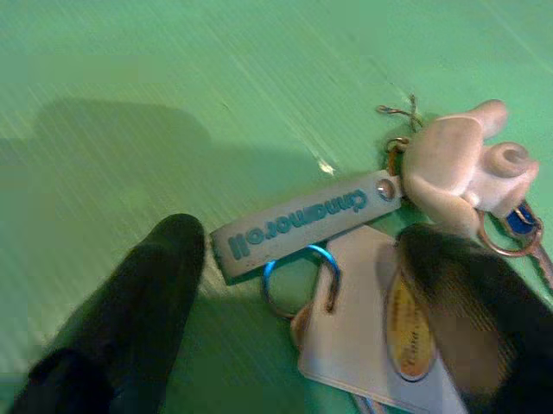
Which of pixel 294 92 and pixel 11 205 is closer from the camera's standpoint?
pixel 11 205

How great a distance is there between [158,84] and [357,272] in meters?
0.092

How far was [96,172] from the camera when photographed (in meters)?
0.108

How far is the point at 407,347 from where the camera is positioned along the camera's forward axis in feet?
0.322

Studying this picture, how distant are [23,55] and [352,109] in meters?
0.113

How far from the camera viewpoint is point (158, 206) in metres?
0.108

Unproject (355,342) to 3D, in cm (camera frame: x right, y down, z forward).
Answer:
(2.0, 3.7, 9.7)

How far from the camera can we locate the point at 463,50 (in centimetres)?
16.0

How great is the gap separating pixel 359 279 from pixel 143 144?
0.080 meters

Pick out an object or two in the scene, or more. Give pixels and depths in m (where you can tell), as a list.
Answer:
- grey lettered strap (298,221): 0.104 m
- white tag (379,353): 0.097 m
- blue ring (298,280)
- white figurine (463,163): 0.109 m

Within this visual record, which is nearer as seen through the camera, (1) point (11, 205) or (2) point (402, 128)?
(1) point (11, 205)

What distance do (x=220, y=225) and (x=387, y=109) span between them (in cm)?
8.0

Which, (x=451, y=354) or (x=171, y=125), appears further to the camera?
(x=171, y=125)

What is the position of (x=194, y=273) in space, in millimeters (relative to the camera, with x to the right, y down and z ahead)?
(-21, 16, 88)

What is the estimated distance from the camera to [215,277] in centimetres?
10.3

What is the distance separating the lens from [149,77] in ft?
0.401

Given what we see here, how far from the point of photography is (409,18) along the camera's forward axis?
158mm

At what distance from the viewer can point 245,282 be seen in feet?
0.342
